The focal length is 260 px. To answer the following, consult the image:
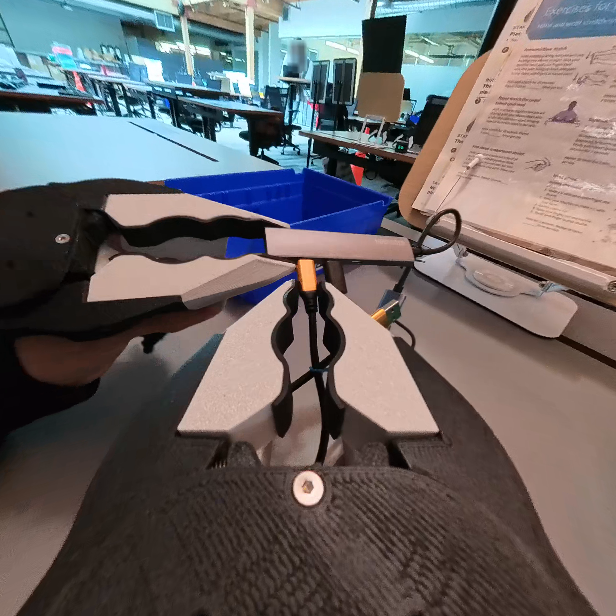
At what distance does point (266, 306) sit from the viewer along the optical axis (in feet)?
0.36

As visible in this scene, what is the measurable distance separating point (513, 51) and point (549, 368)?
38.9 centimetres

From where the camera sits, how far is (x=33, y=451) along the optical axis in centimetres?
18.2

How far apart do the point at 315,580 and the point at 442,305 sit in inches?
15.69

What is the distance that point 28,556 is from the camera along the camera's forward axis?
14.3 cm

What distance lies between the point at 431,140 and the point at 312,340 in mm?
381

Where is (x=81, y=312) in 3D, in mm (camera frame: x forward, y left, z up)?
(117, 102, -2)

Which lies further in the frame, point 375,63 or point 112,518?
point 375,63

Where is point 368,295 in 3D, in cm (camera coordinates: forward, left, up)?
(38.1, -8.9, 1.9)

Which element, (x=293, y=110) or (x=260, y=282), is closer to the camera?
(x=260, y=282)

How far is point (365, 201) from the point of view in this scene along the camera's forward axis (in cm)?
45.7

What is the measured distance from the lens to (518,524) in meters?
0.05

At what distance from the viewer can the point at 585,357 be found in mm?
326

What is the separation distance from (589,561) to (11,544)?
35.5 centimetres

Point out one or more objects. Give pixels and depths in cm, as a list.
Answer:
- blue plastic bin (333, 203): 50.6 cm
- grey tabletop (500, 383): 27.9 cm
- loose gold-and-green connector (388, 311): 15.2 cm

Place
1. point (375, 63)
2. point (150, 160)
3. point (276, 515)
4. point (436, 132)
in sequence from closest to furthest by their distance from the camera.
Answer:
point (276, 515) → point (436, 132) → point (150, 160) → point (375, 63)

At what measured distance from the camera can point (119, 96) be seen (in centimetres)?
459.1

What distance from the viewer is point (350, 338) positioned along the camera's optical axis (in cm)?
9.3
